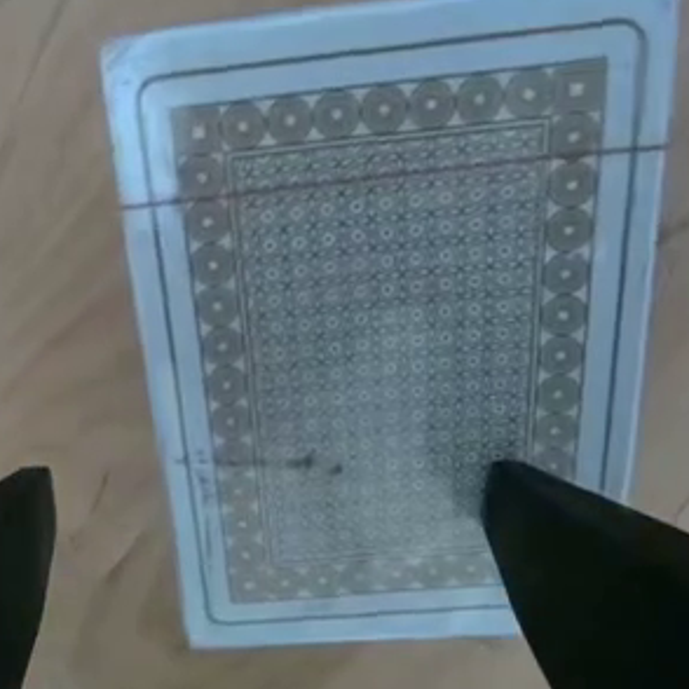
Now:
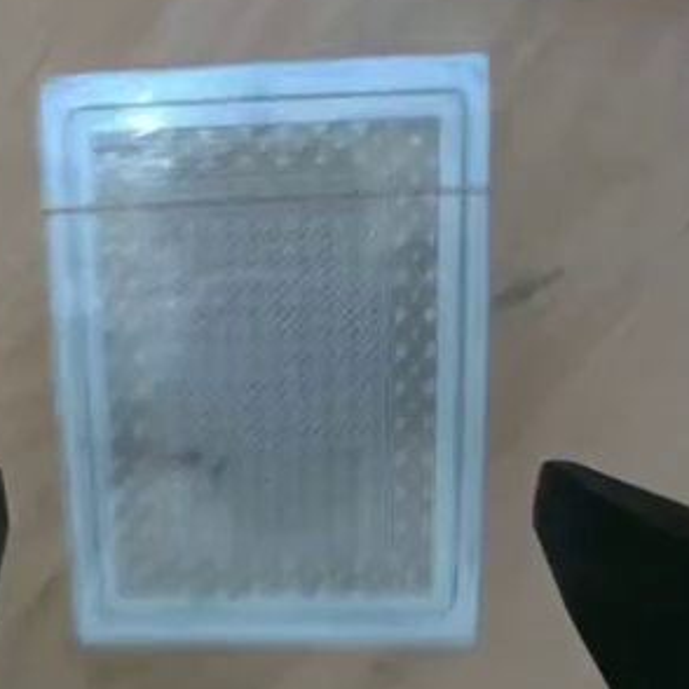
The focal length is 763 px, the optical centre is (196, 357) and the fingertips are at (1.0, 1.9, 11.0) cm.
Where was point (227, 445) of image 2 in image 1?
[344, 448]
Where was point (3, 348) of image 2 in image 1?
[46, 340]
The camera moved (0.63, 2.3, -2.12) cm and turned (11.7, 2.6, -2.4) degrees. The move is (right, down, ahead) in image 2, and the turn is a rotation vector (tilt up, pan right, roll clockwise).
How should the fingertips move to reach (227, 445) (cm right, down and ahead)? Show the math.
Same point in image 1: (344, 448)
Lens distortion: small
Without the rotation = (344, 448) rotated by (-11.7, -2.6, 2.4) degrees = (307, 617)
Parallax in y = 617 - 445 = 172 px
Pixels from centre = 617 - 357 = 260 px
Depth = (focal length * move down - pixels from centre * move ahead) / parallax = (763 * 2.3 - 260 * (-2.12)) / 172 = (1754.9 - (-551.2)) / 172 = 2306.1 / 172 = 13.4 cm
Right of the camera = (x - centre x) * depth / focal length = (227 - 196) * 13.4 / 763 = 0.5 cm
Down from the camera = (y - centre y) * depth / focal length = (445 - 357) * 13.4 / 763 = 1.5 cm
From the fingertips = (right, down, depth) - fingertips = (0.5, 1.5, 13.4) - (1.0, 1.9, 11.0) = (-0.5, -0.4, 2.4) cm
Is that point where the fingertips would close? no
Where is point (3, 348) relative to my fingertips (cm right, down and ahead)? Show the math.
Same point in image 1: (46, 340)
Lens distortion: small
Without the rotation = (46, 340) rotated by (-11.7, -2.6, 2.4) degrees = (4, 491)
Parallax in y = 491 - 348 = 143 px
Pixels from centre = 491 - 357 = 134 px
Depth = (focal length * move down - pixels from centre * move ahead) / parallax = (763 * 2.3 - 134 * (-2.12)) / 143 = (1754.9 - (-284.08)) / 143 = 2038.98 / 143 = 14.3 cm
Right of the camera = (x - centre x) * depth / focal length = (3 - 196) * 14.3 / 763 = -3.6 cm
Down from the camera = (y - centre y) * depth / focal length = (348 - 357) * 14.3 / 763 = -0.2 cm
From the fingertips = (right, down, depth) - fingertips = (-3.6, -0.2, 14.3) - (1.0, 1.9, 11.0) = (-4.6, -2.1, 3.3) cm
Is that point where the fingertips would close? no
